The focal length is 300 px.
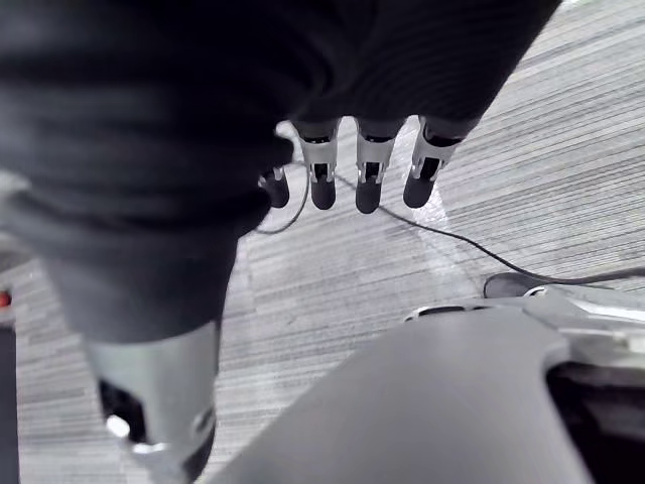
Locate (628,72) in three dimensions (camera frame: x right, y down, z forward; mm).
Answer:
(504, -292, 471)

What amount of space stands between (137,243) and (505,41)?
0.084 meters

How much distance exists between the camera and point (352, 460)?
0.246ft

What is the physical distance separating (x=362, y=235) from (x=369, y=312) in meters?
0.145

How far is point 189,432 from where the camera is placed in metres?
0.071

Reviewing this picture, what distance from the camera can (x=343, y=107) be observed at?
8.7 cm

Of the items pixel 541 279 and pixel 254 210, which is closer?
pixel 254 210

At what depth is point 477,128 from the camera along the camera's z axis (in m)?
0.538

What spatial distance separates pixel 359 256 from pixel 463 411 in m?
0.502

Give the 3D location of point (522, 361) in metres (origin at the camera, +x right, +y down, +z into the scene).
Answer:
(0.070, 0.036, 0.102)

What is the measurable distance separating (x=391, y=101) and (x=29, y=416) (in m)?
1.198

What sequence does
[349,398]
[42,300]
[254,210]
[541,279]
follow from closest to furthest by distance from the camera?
[254,210] < [349,398] < [541,279] < [42,300]

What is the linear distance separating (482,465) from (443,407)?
0.057ft

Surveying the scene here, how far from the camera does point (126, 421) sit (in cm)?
6.5

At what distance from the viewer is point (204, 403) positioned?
0.071 metres

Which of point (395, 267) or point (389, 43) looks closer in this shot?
point (389, 43)

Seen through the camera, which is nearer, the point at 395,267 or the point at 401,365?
the point at 401,365

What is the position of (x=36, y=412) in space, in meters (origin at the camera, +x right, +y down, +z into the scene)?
(-0.756, 0.433, 0.814)

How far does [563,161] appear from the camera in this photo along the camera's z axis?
491mm

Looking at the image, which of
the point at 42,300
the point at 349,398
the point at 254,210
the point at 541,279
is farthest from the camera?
the point at 42,300

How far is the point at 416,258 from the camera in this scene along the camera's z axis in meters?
0.549

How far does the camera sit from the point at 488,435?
7.6 centimetres

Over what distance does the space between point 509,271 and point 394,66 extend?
53.6 cm
